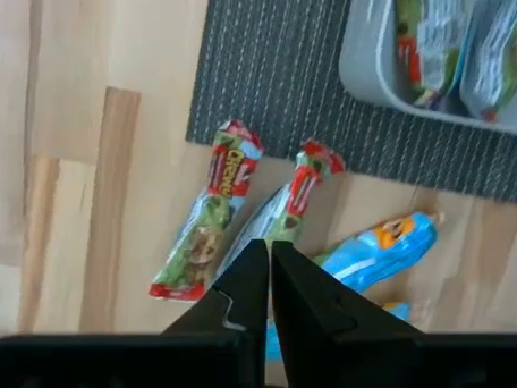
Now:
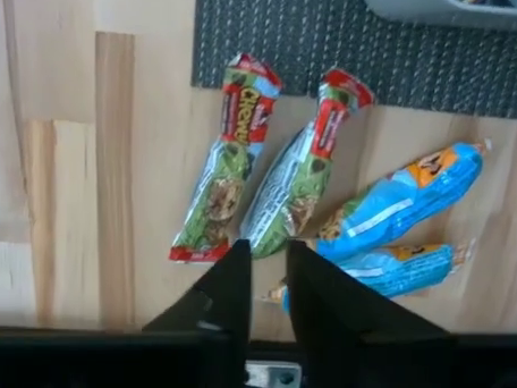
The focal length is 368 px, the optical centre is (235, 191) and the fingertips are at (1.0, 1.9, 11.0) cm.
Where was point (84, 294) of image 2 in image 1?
[66, 320]
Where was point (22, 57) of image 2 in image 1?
[39, 101]
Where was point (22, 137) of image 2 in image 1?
[28, 169]
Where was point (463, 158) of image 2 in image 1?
[420, 226]
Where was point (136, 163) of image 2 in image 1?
[128, 204]
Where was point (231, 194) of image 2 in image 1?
[211, 241]
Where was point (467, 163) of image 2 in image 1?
[423, 232]
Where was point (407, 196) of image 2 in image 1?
[370, 256]
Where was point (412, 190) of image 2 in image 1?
[375, 250]
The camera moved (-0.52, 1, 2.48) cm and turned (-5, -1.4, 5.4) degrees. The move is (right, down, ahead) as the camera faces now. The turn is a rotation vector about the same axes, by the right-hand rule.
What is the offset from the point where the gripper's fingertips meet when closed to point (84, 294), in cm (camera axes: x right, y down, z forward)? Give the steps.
Same point in image 1: (66, 320)
Lens distortion: small
Without the rotation = (66, 320) rotated by (5, 1.4, -5.4) degrees = (92, 298)
Shift in x = 92 - 84 = 8 px, too small to triangulate
Depth ≈ 25.6 cm
Right of the camera = (x - centre x) · depth / focal length = (84 - 235) · 25.6 / 368 = -10.5 cm
Down from the camera = (y - centre y) · depth / focal length = (294 - 191) · 25.6 / 368 = 7.2 cm
From the fingertips = (right, down, depth) - fingertips = (-10.5, 7.2, 25.6) - (1.0, 1.9, 11.0) = (-11.5, 5.3, 14.6) cm
Between the fingers? no
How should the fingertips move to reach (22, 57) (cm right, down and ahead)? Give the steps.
Same point in image 1: (39, 101)
Lens distortion: small
Without the rotation = (39, 101) rotated by (5, 1.4, -5.4) degrees = (37, 86)
Shift in y = 86 - 57 = 29 px
Pixels from centre = 86 - 191 = -105 px
Depth = (focal length · move down - pixels from centre · move ahead) / shift = (368 · 1 - (-105) · 2.48) / 29 = (368 - (-260.4)) / 29 = 628.4 / 29 = 21.7 cm
Right of the camera ≈ -12.7 cm
Down from the camera ≈ -8.0 cm
From the fingertips = (right, down, depth) - fingertips = (-12.7, -8.0, 21.7) - (1.0, 1.9, 11.0) = (-13.7, -9.9, 10.7) cm
Between the fingers? no
